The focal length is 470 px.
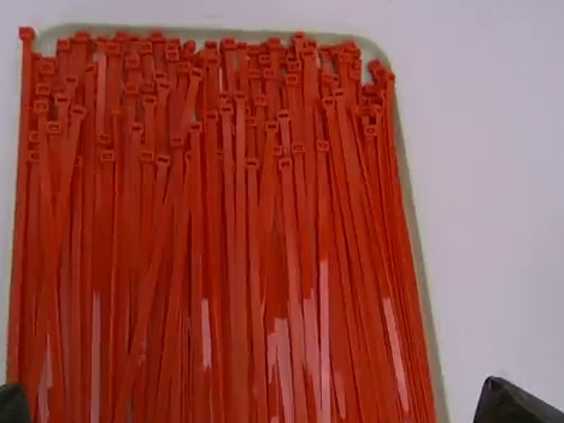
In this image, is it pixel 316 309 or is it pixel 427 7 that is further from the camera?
pixel 427 7

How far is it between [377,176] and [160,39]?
18.1cm

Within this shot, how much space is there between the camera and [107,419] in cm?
25.3

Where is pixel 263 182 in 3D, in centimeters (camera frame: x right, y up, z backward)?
(-1.3, 1.9, -31.4)

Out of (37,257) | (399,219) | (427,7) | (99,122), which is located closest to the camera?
(37,257)

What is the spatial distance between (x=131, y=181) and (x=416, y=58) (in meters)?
0.245

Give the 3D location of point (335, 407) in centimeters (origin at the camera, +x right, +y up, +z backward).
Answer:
(3.3, -12.1, -28.5)

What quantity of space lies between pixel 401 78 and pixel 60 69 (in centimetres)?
25.1

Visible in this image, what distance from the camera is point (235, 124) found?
0.322m

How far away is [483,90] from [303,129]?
6.46 inches

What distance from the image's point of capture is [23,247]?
269mm

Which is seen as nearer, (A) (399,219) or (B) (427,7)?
(A) (399,219)

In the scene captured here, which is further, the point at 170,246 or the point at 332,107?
the point at 332,107

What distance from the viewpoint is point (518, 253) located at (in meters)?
0.352

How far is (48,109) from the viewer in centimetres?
29.5

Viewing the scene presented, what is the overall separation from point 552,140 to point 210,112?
27.4cm

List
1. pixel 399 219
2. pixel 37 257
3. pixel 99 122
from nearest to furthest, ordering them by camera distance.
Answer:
pixel 37 257 → pixel 99 122 → pixel 399 219

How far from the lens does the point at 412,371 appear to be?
0.302 m

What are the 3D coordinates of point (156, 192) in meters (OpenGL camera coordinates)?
(-0.081, 0.012, -0.298)

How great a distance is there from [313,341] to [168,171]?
0.470ft

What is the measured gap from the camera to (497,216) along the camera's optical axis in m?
0.358

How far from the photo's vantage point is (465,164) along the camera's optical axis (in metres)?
0.366

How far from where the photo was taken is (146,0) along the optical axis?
351 millimetres
